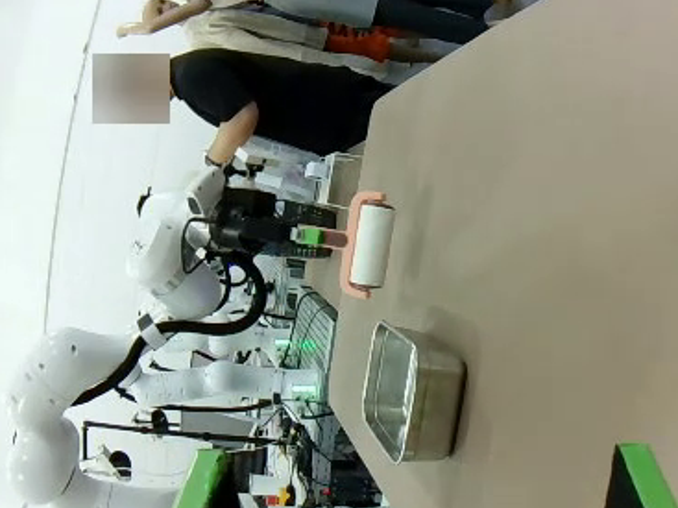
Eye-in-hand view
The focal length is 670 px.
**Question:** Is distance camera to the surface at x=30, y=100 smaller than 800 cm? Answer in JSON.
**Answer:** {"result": true}

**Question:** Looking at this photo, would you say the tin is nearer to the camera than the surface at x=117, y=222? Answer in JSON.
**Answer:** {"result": true}

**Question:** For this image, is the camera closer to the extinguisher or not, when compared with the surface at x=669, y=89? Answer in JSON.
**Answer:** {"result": null}

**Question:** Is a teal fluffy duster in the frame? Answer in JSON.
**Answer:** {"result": false}

